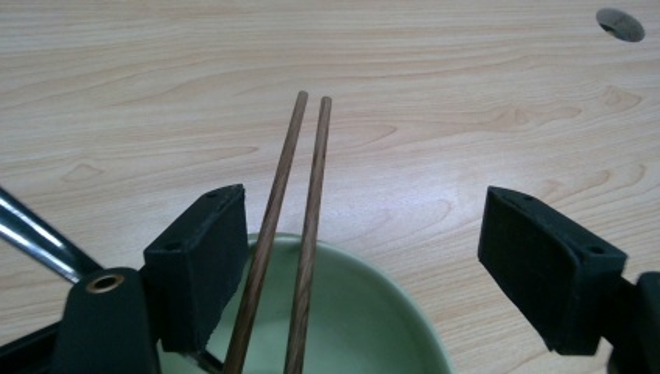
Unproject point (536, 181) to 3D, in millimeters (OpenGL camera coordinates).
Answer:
(145, 4, -237)

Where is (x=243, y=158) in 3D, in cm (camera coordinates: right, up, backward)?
(-5.6, 1.9, -21.7)

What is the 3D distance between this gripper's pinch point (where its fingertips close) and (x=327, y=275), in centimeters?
3.5

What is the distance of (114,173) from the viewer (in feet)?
0.659

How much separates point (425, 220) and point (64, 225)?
20.8cm

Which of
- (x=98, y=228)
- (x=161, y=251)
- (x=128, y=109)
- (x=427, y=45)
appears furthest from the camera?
(x=427, y=45)

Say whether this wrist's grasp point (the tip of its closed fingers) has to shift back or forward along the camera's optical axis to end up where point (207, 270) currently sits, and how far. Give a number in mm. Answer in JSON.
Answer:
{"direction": "back", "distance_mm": 42}

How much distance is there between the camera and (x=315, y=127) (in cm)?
23.5

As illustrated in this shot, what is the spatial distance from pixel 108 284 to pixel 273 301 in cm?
8.7

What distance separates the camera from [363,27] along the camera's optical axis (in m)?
0.286

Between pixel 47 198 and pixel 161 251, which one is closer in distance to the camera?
pixel 161 251

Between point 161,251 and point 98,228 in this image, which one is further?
point 98,228

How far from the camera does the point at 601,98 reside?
0.933 ft

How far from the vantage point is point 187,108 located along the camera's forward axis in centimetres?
22.8

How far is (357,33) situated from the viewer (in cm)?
28.2

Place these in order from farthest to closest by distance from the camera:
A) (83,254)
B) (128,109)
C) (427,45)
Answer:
(427,45), (128,109), (83,254)

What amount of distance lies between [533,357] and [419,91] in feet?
0.624

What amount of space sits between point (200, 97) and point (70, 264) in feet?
0.533

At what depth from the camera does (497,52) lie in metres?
0.294

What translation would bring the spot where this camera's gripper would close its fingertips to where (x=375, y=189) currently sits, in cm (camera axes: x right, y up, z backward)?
(2.0, 0.6, -10.5)

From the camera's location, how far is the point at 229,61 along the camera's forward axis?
0.251m

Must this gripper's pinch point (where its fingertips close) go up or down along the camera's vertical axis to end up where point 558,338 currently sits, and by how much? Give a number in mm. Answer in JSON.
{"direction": "down", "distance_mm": 24}

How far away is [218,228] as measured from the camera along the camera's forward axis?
7.7 cm

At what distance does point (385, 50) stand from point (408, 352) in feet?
0.760

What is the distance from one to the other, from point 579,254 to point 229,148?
19.5cm

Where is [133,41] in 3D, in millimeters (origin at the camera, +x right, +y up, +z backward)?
(-146, 108, -248)
